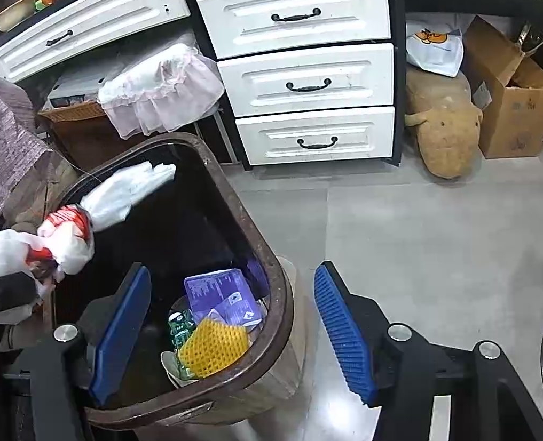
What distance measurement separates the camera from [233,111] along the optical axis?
2.798ft

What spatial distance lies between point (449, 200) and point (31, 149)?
973mm

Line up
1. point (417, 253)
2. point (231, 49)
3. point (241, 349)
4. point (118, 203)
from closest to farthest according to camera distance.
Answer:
1. point (118, 203)
2. point (241, 349)
3. point (231, 49)
4. point (417, 253)

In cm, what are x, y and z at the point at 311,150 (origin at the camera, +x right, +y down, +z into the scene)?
(11.7, -19.9, 92.7)

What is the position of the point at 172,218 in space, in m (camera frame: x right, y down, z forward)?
(-0.138, -0.002, 0.447)

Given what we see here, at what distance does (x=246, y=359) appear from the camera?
0.197m

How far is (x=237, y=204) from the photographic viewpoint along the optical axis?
0.913 ft

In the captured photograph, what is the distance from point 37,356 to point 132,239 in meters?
0.404

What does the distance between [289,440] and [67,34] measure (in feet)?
3.744

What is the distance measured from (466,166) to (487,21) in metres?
0.540

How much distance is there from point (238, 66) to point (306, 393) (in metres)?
0.780

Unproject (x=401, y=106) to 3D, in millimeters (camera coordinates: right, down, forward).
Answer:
(350, -289, 780)

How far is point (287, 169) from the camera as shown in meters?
1.053

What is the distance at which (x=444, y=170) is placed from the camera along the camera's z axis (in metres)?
0.838

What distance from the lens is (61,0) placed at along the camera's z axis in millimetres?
595

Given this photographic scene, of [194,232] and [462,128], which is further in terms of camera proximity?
[462,128]

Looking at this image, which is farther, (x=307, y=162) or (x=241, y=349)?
(x=307, y=162)

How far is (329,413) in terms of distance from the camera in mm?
613

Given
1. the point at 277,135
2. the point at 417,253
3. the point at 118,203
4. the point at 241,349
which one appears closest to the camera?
the point at 118,203

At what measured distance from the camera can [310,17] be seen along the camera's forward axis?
0.628 m

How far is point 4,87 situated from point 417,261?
93.9 centimetres

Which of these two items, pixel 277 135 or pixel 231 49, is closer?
pixel 231 49

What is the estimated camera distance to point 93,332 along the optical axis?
0.246ft
